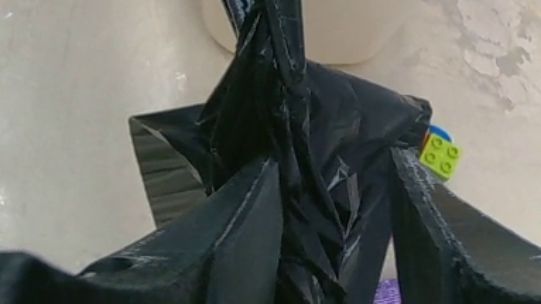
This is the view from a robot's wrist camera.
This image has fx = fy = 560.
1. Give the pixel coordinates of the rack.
Not in frame
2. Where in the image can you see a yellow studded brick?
(440, 154)
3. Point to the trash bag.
(342, 110)
